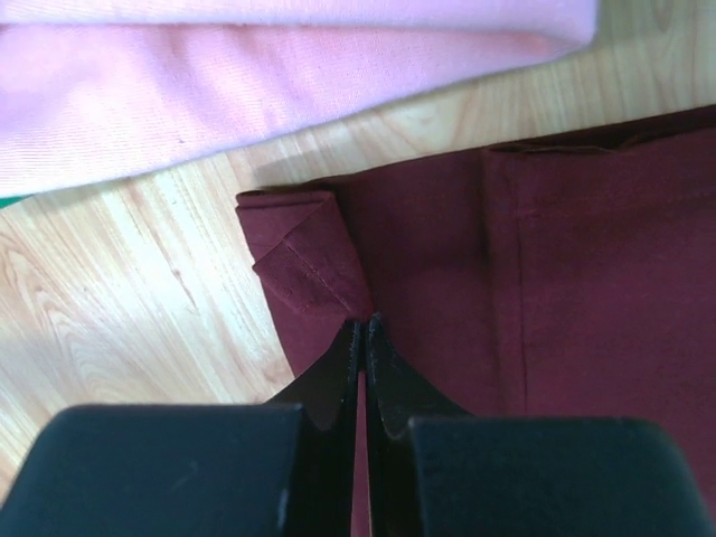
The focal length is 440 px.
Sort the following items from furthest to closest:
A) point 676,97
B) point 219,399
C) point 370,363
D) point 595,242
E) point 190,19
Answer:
point 219,399 → point 595,242 → point 676,97 → point 370,363 → point 190,19

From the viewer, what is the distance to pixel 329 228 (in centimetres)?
15.8

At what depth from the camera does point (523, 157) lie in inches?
5.71

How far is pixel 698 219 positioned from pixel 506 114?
74 millimetres

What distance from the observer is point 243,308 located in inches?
7.77

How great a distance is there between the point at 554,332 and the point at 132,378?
21.2 cm

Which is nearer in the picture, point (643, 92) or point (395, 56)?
point (395, 56)

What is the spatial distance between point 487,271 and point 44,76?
0.482 feet

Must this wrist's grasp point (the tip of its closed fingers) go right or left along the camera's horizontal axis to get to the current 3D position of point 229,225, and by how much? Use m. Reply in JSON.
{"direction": "left", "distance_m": 0.055}

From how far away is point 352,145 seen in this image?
0.156 metres

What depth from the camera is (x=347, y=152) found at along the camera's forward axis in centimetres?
15.8

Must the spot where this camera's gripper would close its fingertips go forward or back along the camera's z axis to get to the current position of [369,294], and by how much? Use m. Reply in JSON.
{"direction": "forward", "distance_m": 0.028}

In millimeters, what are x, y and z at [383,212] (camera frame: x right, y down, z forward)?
(7, -23, 165)

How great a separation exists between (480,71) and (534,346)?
0.130 m

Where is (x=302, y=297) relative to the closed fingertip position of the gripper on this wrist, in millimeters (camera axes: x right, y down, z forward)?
(-22, -11, 10)

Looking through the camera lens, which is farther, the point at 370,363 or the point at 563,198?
the point at 563,198

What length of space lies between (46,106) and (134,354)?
15.5cm

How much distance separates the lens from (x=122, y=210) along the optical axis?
0.613 feet

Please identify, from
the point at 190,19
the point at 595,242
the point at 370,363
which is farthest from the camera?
the point at 595,242

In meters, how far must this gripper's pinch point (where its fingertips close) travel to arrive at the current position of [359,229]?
0.043

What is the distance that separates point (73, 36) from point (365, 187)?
9.6 centimetres

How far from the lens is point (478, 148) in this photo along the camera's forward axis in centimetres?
14.9

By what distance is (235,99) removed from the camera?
8.8cm

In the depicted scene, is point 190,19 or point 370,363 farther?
point 370,363

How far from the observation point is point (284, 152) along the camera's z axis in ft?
0.532

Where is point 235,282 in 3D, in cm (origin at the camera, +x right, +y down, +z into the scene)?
(-5.7, 0.5, 19.2)

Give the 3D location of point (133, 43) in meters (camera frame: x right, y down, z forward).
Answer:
(-0.046, -0.045, 0.085)
